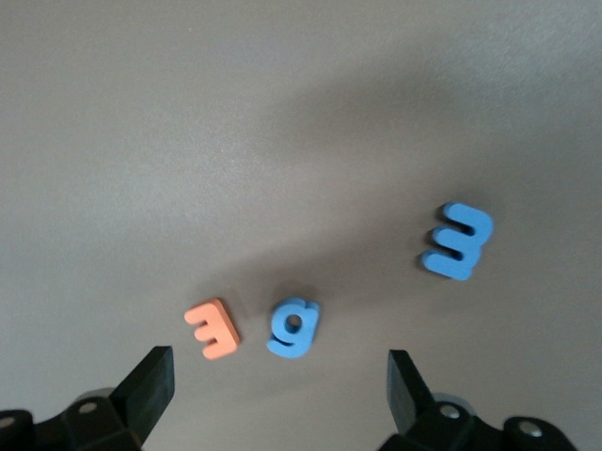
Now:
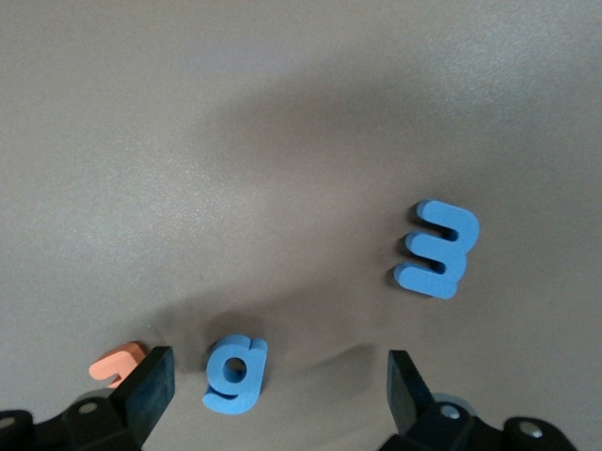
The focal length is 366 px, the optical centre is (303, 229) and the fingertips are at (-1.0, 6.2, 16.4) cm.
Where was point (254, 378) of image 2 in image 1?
[308, 331]
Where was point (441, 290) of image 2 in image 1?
[459, 274]
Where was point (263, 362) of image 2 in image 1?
[316, 319]
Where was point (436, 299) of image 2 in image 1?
[455, 280]
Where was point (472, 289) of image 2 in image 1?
[484, 275]
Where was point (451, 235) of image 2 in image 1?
[470, 231]
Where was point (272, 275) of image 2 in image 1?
[325, 252]
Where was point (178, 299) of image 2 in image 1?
[249, 264]
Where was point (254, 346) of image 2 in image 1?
[309, 306]
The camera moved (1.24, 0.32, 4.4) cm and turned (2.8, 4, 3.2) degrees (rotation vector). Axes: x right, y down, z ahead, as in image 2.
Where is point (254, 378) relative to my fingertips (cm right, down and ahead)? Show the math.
Match in image 1: (308, 331)
Lens distortion: small
Without the rotation = (308, 331) rotated by (-2.8, -4, -3.2) degrees = (289, 351)
Disparity in x = 289 − 254 = 35 px
Pixels from centre = 289 − 303 = -14 px
Depth = (focal length × move right − pixels from centre × move ahead) / disparity = (366 × 1.24 − (-14) × 4.4) / 35 = (453.84 − (-61.6)) / 35 = 515.44 / 35 = 14.7 cm
Right of the camera = (x − centre x) × depth / focal length = (254 − 303) × 14.7 / 366 = -2.0 cm
Down from the camera = (y − centre y) × depth / focal length = (378 − 229) × 14.7 / 366 = 6.0 cm
From the fingertips = (right, down, depth) − fingertips = (-2.0, 6.0, 14.7) − (-1.0, 6.2, 16.4) = (-1.0, -0.2, -1.7) cm
Between the fingers? yes
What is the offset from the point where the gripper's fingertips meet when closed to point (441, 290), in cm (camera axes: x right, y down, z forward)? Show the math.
Match in image 1: (459, 274)
Lens distortion: small
Without the rotation = (459, 274) rotated by (-2.8, -4, -3.2) degrees = (433, 283)
Disparity in x = 433 − 441 = -8 px, too small to triangulate
Estimated depth ≈ 14.5 cm
Right of the camera = (x − centre x) × depth / focal length = (441 − 303) × 14.5 / 366 = 5.5 cm
Down from the camera = (y − centre y) × depth / focal length = (290 − 229) × 14.5 / 366 = 2.4 cm
From the fingertips = (right, down, depth) − fingertips = (5.5, 2.4, 14.5) − (-1.0, 6.2, 16.4) = (6.5, -3.8, -1.9) cm
Between the fingers? no
